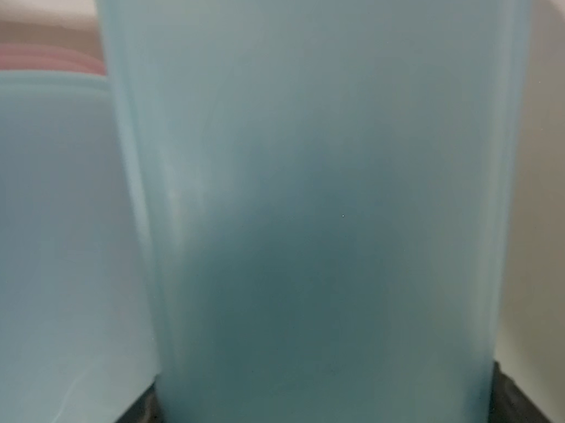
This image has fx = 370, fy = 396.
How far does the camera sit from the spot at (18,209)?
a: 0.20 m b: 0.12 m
b
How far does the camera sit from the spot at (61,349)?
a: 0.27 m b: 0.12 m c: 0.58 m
b
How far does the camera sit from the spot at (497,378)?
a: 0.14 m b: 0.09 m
b
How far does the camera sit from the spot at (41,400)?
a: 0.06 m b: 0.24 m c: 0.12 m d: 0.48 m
c
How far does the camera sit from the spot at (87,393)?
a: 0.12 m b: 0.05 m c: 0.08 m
a
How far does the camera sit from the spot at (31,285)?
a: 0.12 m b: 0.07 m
a
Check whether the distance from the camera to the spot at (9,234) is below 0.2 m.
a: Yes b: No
a
